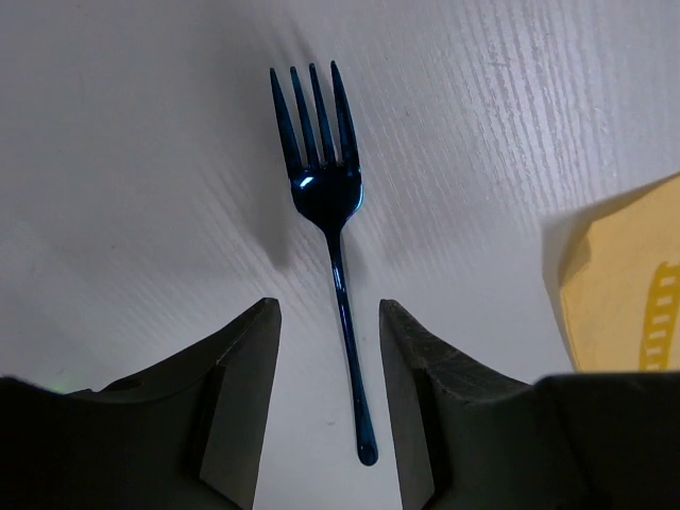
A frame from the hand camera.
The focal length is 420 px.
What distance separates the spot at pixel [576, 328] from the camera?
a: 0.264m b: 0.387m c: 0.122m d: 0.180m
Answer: d
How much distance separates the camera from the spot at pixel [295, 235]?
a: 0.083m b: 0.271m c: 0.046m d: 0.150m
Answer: d
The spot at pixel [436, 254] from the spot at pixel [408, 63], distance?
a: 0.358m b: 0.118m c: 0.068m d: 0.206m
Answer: c
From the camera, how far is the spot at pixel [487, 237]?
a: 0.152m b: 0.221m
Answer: a
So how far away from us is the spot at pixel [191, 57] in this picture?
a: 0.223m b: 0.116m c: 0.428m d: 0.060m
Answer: b
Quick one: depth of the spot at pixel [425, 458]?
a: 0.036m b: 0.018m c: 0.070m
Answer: c
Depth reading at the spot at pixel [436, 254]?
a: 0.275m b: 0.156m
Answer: b
